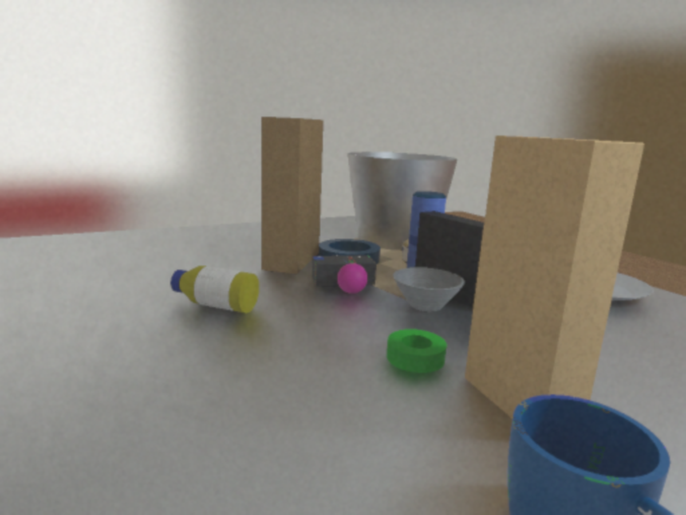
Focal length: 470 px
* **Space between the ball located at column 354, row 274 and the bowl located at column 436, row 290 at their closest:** 4.3 centimetres
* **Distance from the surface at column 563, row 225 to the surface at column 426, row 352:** 19.2 centimetres
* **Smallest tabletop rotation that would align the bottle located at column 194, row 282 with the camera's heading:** 71 degrees
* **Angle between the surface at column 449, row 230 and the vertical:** 0 degrees
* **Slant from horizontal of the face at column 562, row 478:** 90 degrees
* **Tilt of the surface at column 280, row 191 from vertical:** 0 degrees
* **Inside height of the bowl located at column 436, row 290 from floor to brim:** 3.2 centimetres
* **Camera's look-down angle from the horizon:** 16 degrees
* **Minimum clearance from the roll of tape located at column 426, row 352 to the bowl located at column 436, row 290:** 8.2 centimetres
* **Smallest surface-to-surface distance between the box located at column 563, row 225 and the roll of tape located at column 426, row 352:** 2.7 centimetres
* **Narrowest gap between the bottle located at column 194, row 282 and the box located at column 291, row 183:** 13.4 centimetres
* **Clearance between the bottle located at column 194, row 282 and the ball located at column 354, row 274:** 11.6 centimetres
